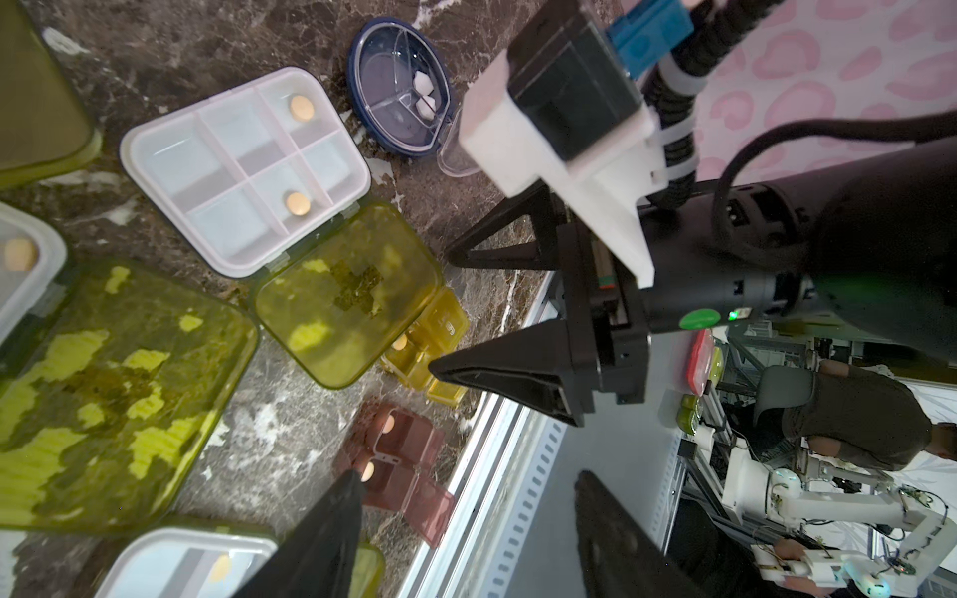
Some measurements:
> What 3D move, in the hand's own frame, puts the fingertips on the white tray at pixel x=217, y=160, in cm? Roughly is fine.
left 11 cm, up 7 cm, forward 10 cm
